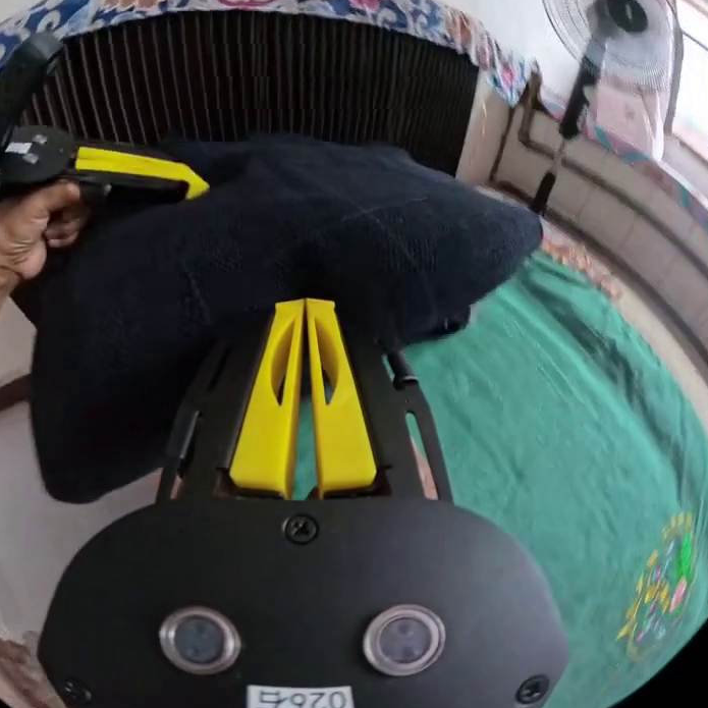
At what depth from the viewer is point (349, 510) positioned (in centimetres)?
5.3

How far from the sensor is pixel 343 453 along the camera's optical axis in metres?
0.069

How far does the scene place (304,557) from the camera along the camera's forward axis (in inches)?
1.78

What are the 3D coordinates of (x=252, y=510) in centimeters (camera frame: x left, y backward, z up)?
(1.9, -5.0, -3.1)

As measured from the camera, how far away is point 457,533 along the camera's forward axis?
0.166 ft

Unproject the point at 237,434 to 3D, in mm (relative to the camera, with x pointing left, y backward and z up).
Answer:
(29, -69, -21)

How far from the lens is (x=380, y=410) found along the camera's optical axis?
0.260 ft

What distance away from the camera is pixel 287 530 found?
0.161ft

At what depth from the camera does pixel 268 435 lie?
7.0cm

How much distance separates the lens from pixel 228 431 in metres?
0.068

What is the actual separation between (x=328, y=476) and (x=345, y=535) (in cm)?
1.7

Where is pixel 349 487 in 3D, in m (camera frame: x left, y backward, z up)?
(0.000, -0.064, -0.031)

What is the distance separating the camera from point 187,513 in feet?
0.153
